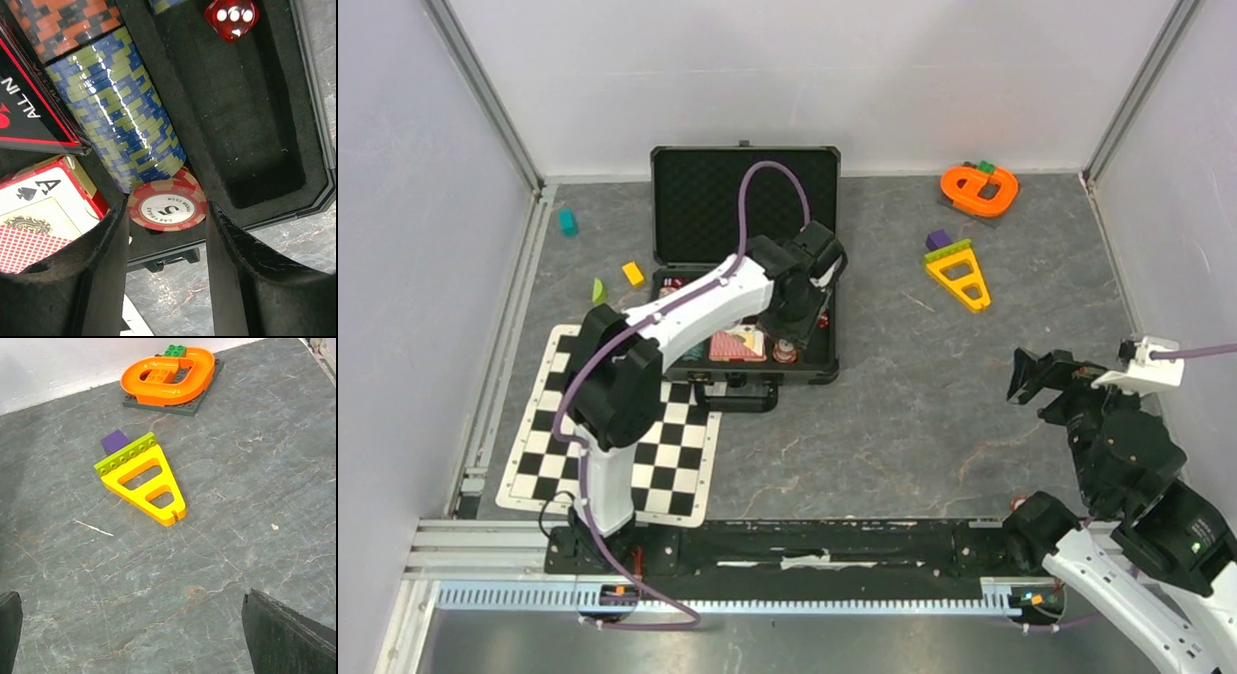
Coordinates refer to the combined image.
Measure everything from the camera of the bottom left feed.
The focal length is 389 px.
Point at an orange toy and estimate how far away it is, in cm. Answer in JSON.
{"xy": [133, 381], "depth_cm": 62.3}
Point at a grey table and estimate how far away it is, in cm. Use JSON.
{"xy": [259, 544], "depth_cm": 44.9}
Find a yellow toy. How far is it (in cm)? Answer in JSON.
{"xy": [129, 453], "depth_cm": 54.4}
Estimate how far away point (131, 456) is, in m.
0.546
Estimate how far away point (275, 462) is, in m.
0.504
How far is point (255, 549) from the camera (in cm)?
44.7
